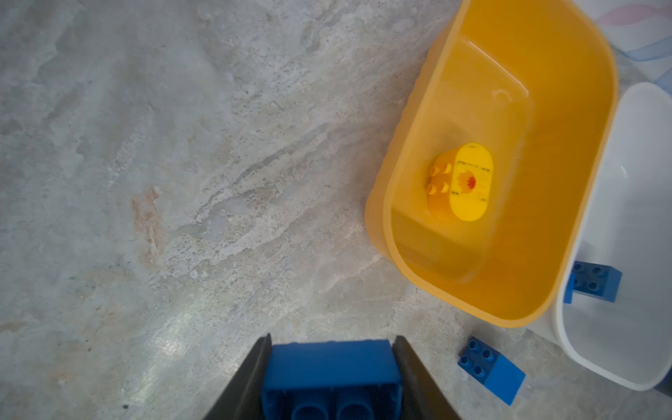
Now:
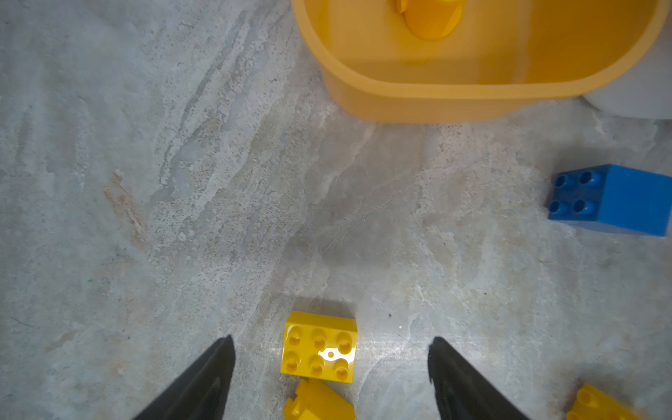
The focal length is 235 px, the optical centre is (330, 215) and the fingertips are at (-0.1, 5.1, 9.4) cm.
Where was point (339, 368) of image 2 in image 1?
out of view
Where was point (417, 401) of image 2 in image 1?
out of view
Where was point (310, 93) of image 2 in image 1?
[349, 209]
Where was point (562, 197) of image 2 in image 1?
[470, 355]
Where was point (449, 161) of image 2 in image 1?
[417, 301]
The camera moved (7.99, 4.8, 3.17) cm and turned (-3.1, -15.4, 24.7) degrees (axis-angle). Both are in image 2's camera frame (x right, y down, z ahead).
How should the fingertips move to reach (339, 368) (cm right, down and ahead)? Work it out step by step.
Same point in image 1: out of view, so can't triangulate
Depth by eye ≈ 15.0 cm
Right of the camera ≈ 0.6 cm
Down from the camera ≈ 9.1 cm
From the fingertips = (right, down, depth) - fingertips = (0.6, 9.1, 15.0) - (-0.1, 5.1, 9.4) = (0.7, 4.0, 5.6) cm
Between the fingers? no
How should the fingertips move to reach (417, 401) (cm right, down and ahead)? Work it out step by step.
Same point in image 1: out of view, so can't triangulate
Depth by eye ≈ 17.0 cm
Right of the camera ≈ 6.3 cm
Down from the camera ≈ 12.6 cm
From the fingertips = (right, down, depth) - fingertips = (6.3, 12.6, 17.0) - (-0.1, 5.1, 9.4) = (6.4, 7.5, 7.6) cm
Between the fingers? no
